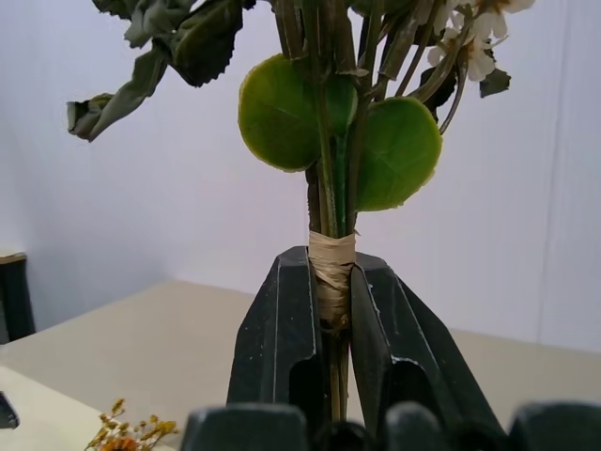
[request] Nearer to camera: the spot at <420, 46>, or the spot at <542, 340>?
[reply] The spot at <420, 46>
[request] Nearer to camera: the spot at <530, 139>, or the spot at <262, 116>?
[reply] The spot at <262, 116>
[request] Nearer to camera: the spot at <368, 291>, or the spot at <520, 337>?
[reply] The spot at <368, 291>
